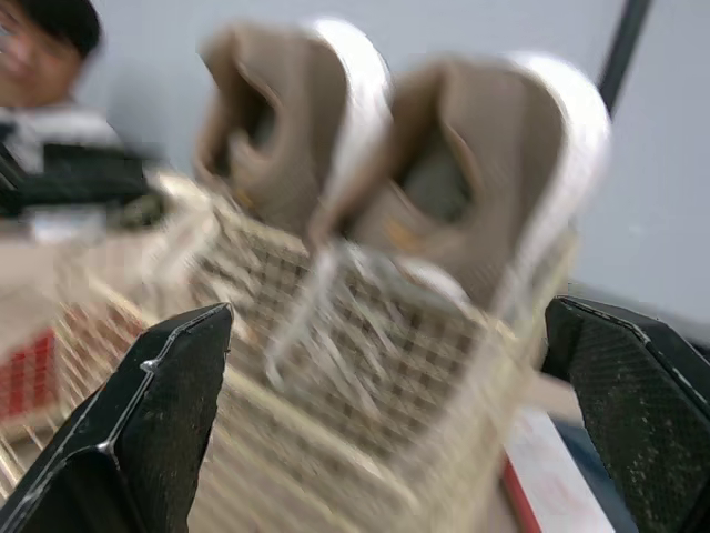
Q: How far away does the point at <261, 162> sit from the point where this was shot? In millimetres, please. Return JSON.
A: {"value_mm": 249}
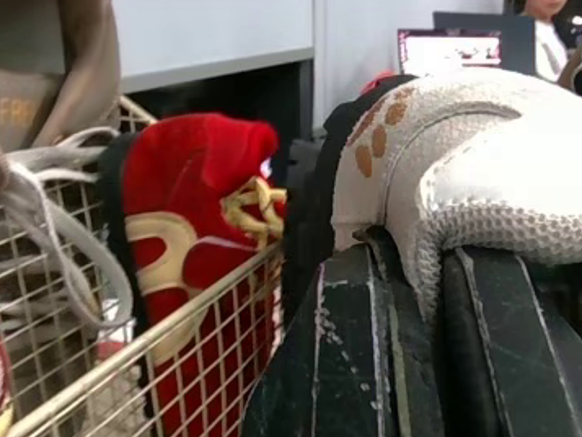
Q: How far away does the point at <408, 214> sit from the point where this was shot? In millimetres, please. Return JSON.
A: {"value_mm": 79}
